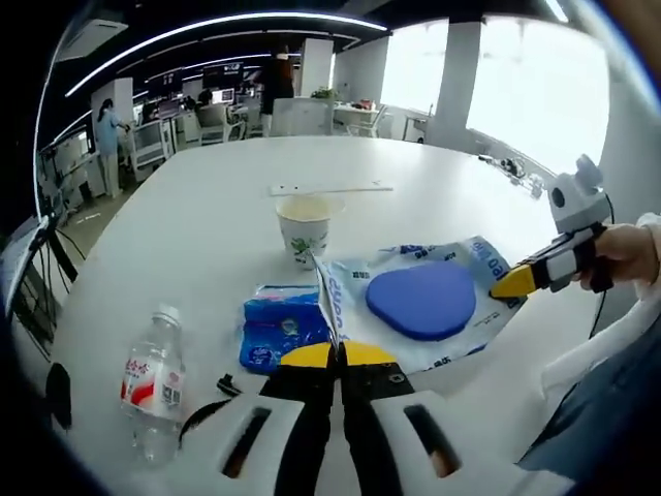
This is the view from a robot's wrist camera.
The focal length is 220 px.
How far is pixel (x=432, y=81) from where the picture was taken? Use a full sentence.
Along the camera's viewing axis, pixel (x=432, y=81) is 2437 millimeters out.
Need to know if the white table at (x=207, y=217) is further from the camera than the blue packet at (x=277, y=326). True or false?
true
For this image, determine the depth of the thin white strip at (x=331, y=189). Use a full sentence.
The thin white strip at (x=331, y=189) lies at roughly 478 millimeters from the camera.
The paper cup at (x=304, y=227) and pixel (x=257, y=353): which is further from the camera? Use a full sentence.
Of the paper cup at (x=304, y=227) and pixel (x=257, y=353), the more distant from the viewpoint is the paper cup at (x=304, y=227).
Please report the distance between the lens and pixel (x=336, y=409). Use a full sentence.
The distance from the camera to pixel (x=336, y=409) comes out to 152 millimeters.
